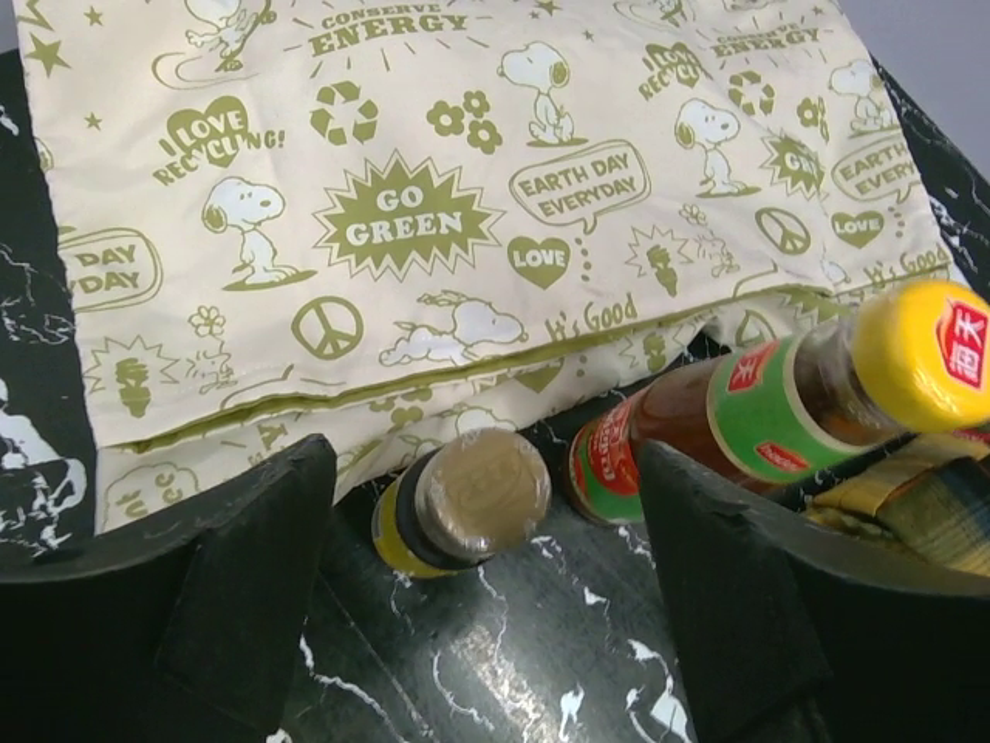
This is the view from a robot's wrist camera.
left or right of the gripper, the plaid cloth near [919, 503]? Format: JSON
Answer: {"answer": "right"}
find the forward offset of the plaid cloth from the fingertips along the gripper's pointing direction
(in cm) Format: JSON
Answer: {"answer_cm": 6}
